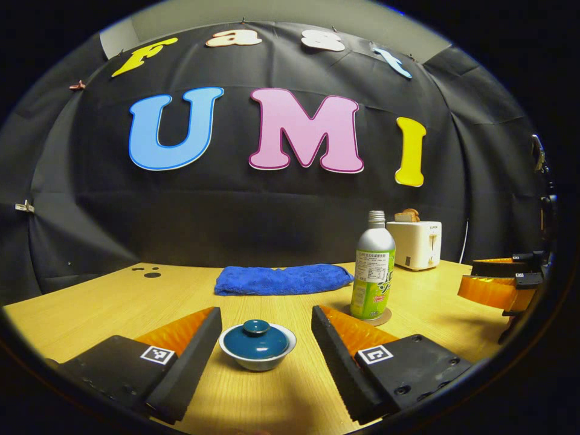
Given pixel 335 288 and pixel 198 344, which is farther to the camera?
pixel 335 288

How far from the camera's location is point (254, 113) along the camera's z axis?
519 mm

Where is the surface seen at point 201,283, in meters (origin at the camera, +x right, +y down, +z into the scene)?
(-0.227, 0.195, 0.438)

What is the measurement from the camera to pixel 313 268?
52.7cm

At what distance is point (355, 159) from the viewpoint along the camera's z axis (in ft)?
1.829

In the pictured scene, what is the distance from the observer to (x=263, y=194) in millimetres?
550

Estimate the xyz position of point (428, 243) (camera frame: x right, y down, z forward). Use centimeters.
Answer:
(42.5, 8.4, 47.2)

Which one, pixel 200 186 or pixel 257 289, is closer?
pixel 257 289

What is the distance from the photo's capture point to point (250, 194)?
0.545 m

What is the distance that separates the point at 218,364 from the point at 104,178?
722 mm

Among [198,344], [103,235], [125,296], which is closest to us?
[198,344]

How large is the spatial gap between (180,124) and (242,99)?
0.218 meters

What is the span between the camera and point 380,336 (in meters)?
0.089

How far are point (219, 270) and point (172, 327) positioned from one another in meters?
0.504

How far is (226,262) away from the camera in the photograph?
575mm

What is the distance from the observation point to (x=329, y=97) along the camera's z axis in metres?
0.537

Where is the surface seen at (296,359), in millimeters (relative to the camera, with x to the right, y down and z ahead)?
(14, 189, 169)

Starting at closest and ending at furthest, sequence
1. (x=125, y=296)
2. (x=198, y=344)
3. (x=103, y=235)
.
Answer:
(x=198, y=344) < (x=125, y=296) < (x=103, y=235)

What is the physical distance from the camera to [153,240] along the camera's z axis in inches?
20.73

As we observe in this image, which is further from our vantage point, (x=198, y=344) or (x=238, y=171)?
(x=238, y=171)

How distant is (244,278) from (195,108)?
23.87 inches

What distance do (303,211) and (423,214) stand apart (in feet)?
1.570

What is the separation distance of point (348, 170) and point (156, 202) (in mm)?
610
